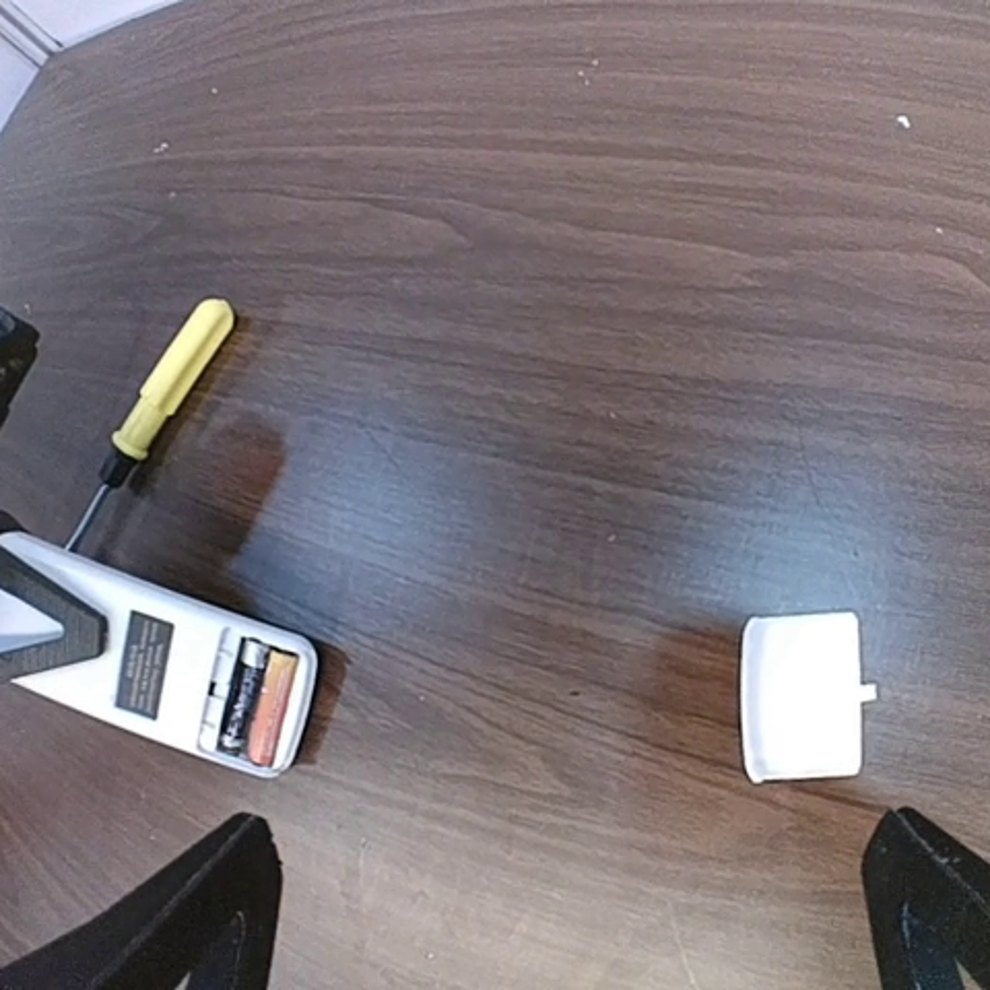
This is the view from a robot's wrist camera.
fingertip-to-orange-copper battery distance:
16.9 centimeters.
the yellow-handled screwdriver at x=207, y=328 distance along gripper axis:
22.0 centimeters.
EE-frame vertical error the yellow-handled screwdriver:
Up by 4.1 centimeters.
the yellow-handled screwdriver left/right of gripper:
Left.
